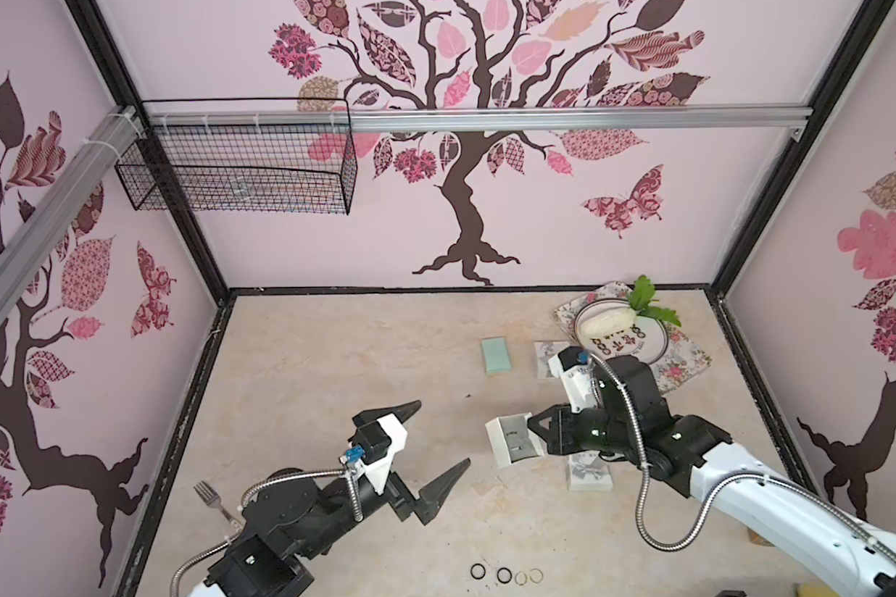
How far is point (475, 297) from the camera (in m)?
1.23
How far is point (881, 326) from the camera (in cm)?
82.3
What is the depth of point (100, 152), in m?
0.80
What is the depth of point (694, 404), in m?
1.03
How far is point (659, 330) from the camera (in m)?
1.13
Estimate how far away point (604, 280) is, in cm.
121.7
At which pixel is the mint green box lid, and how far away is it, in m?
(496, 358), 1.074 m
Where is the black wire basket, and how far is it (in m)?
(262, 156), 0.969 m
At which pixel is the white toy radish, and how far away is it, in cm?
(640, 296), 116.8 cm
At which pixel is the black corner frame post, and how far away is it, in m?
(805, 144), 0.967 m
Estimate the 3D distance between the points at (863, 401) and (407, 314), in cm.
85.3
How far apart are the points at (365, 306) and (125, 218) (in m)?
0.50
